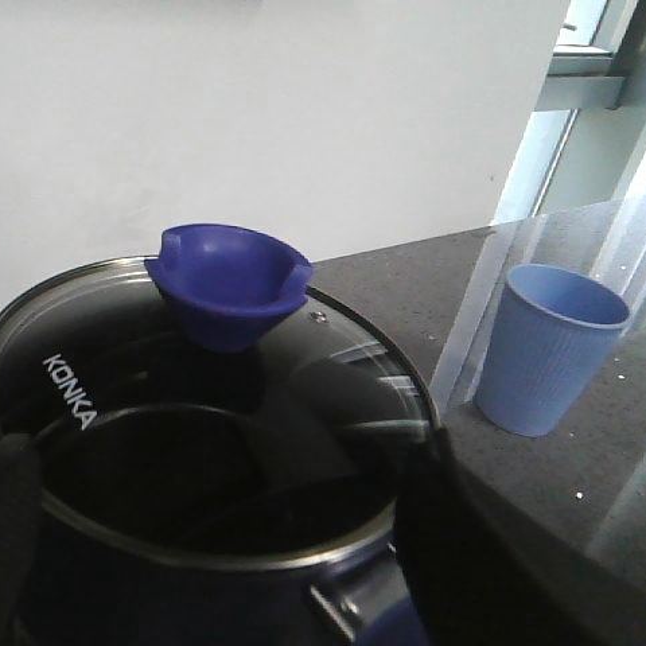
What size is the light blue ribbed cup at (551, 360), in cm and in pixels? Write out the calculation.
Physical size ≈ 12.2 cm
Endpoints: (531, 435), (575, 272)
Apparent size = √((575 − 531)² + (435 − 272)²) = 169 px
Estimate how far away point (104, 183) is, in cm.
46.9
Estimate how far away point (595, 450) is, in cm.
48.7
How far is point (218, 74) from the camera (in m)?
0.484
